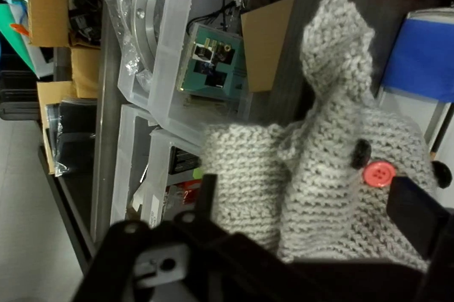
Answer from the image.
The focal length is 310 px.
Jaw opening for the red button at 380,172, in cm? Best guess: 1.9 centimetres.
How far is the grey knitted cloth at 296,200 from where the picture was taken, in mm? The camera is 174 millimetres from the grey knitted cloth at 296,200.
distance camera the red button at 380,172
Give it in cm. I'd estimate 19.2 centimetres.
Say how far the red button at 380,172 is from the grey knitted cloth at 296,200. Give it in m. Somewhere around 0.059 metres.
